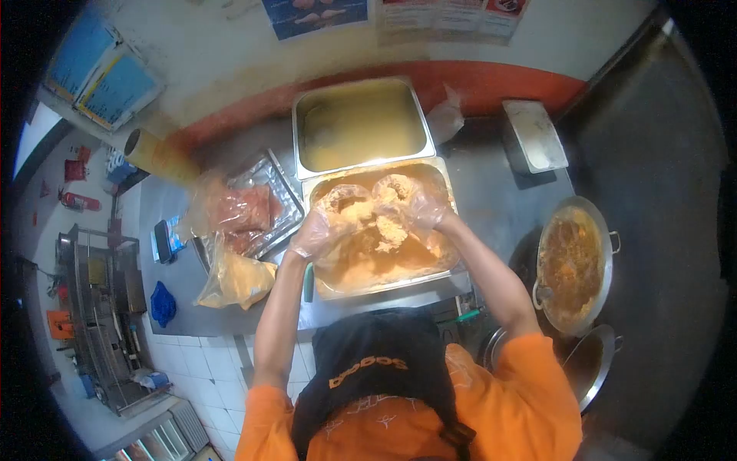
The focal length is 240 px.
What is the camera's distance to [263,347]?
0.332 meters

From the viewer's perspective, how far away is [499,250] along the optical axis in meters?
0.821

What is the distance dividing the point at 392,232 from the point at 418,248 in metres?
0.199

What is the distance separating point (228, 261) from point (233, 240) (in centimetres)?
10.7

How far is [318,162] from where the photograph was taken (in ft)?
2.074

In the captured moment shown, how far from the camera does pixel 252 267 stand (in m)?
0.520

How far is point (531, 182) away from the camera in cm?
85.3

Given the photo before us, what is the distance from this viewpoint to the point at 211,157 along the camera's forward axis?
606mm

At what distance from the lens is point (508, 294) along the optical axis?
1.125ft

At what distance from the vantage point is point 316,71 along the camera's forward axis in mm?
540

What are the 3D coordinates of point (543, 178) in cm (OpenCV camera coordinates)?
(77.9, -21.4, 87.3)

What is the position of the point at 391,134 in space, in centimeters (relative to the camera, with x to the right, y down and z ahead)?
(4.6, -24.7, 61.3)

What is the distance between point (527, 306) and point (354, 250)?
0.397m

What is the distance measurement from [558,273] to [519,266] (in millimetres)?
220

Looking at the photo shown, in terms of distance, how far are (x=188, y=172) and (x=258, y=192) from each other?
305 millimetres

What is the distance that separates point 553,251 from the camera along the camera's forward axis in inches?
23.70

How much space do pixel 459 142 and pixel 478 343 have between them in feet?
2.619

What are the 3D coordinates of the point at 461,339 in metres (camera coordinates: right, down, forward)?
(0.315, 0.414, 0.745)
